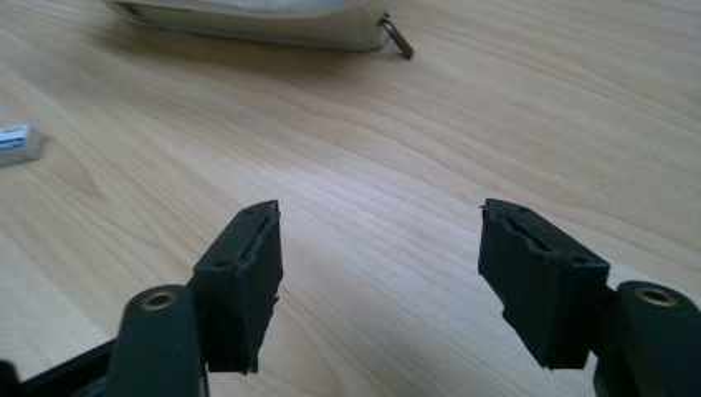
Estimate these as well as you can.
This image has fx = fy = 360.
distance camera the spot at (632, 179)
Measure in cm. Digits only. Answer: 17.7
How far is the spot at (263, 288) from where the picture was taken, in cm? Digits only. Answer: 8.1
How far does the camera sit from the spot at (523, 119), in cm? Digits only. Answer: 20.2
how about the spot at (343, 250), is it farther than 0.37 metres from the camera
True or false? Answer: False.
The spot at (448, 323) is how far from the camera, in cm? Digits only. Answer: 14.1
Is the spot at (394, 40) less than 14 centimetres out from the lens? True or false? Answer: False.
